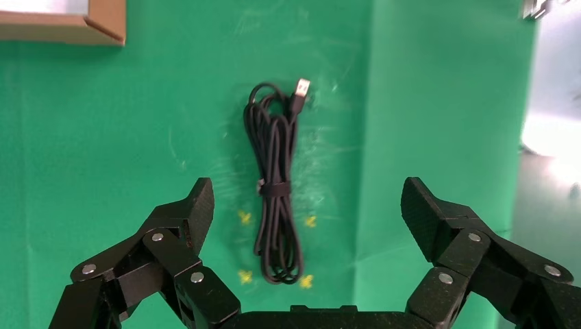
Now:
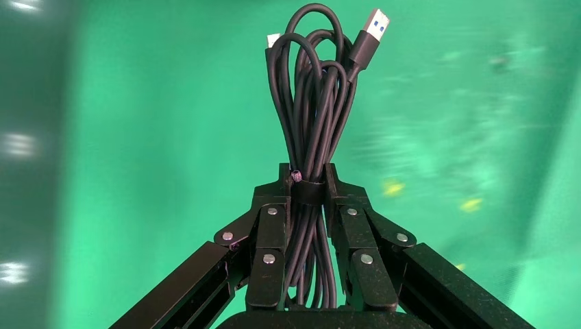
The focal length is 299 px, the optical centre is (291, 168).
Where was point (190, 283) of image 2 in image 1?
on the gripper
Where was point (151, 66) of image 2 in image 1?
out of view
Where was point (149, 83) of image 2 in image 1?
out of view
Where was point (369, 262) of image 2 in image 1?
on the gripper
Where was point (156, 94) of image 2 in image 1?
out of view
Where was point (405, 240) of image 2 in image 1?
on the gripper
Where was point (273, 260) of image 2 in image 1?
on the gripper
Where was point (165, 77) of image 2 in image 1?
out of view
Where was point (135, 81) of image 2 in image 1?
out of view
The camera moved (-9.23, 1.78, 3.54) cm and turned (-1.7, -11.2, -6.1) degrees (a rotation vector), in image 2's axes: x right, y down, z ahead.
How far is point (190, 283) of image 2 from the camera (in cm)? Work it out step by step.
Match in image 1: it moves with the camera, so can't triangulate
Estimated depth ≈ 8.7 cm
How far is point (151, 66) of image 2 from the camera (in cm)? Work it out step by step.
Match in image 1: out of view, so can't triangulate
Estimated depth ≈ 29.4 cm
